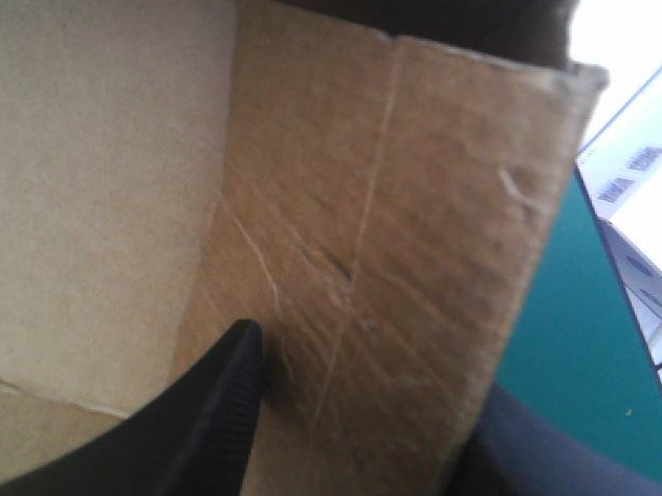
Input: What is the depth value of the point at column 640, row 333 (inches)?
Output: 8.8 in
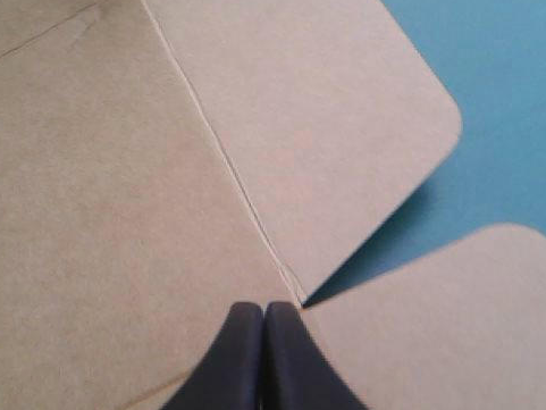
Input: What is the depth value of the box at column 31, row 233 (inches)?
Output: 9.6 in
